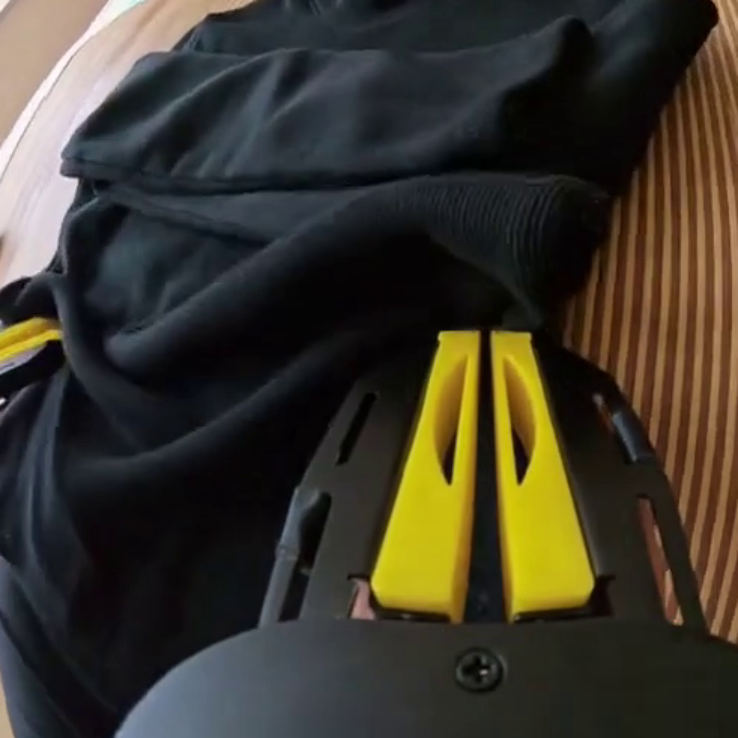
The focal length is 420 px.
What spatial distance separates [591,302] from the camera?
0.566 feet

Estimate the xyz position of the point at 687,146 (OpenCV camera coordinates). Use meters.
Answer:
(0.165, -0.122, 0.162)

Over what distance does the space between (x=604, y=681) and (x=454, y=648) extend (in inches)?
0.79

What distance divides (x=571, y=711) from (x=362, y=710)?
0.026m

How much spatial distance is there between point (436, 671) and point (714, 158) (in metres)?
0.253

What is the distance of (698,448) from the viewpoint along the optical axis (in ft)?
0.457

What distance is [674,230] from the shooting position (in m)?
0.161

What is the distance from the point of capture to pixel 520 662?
0.145ft

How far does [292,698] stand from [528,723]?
0.030 metres

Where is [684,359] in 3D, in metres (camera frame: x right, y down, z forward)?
(0.136, -0.003, 0.149)

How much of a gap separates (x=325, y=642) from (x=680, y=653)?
48 millimetres

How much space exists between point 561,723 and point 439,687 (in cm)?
1.6

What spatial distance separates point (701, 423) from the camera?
0.141 meters

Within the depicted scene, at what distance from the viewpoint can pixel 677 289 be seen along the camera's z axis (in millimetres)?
155

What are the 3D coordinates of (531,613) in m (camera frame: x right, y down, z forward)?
(0.023, 0.038, 0.056)

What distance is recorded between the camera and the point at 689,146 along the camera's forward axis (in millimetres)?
162

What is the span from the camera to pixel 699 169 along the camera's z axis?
0.517ft

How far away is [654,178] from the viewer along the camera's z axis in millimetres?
168
